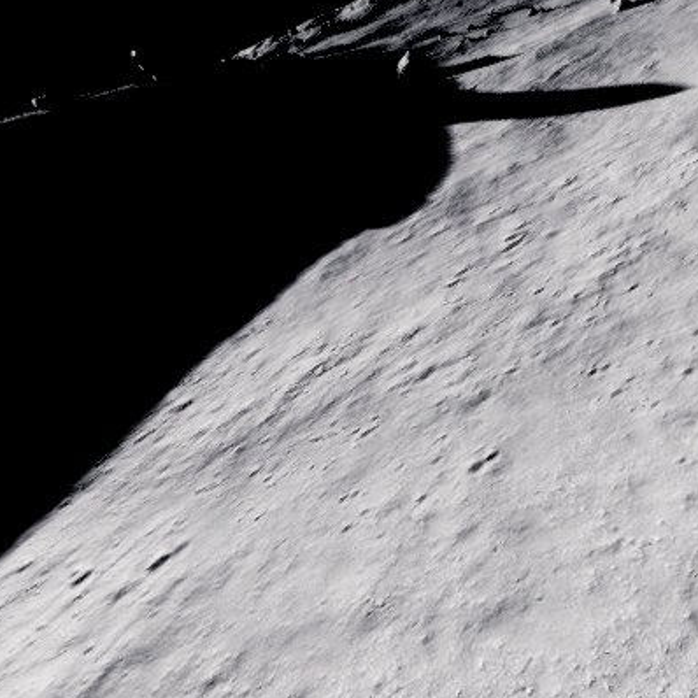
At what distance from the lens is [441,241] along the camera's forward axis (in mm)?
28192

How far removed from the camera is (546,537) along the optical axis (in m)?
10.9

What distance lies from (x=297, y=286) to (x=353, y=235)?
6.12 metres

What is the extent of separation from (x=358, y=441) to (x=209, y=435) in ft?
25.5

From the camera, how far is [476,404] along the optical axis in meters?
15.4

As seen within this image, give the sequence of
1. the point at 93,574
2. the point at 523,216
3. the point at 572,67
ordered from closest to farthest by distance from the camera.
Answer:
the point at 93,574 → the point at 523,216 → the point at 572,67

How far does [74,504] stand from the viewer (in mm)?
22491

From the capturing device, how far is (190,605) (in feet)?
46.2

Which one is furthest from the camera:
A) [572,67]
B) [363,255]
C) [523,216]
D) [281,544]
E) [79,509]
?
[572,67]

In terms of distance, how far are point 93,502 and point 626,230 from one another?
890 inches

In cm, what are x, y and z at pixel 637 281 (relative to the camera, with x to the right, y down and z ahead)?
(868, -210, 1725)

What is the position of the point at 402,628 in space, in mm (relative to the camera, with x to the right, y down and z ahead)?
(945, 5059, 10654)

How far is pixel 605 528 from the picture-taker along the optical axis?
1048 cm

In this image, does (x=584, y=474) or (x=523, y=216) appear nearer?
(x=584, y=474)

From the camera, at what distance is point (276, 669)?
36.7 feet

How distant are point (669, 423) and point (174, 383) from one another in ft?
72.1

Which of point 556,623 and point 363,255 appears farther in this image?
point 363,255

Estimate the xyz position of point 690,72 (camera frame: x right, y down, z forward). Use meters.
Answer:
(19.94, -16.28, 32.75)

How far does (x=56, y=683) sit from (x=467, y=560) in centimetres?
1077

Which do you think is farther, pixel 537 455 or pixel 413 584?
pixel 537 455

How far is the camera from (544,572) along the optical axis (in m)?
10.3

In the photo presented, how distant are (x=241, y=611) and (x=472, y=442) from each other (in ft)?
21.8

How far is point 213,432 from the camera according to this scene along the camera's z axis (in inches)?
861
